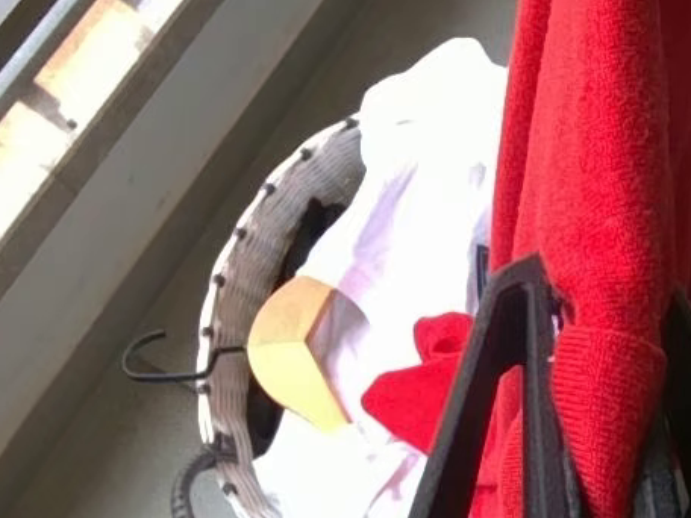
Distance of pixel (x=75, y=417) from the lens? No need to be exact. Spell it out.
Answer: One hundred twelve centimetres
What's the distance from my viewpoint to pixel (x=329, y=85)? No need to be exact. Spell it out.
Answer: One hundred twenty-one centimetres
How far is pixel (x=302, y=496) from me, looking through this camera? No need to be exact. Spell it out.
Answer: Seventy centimetres
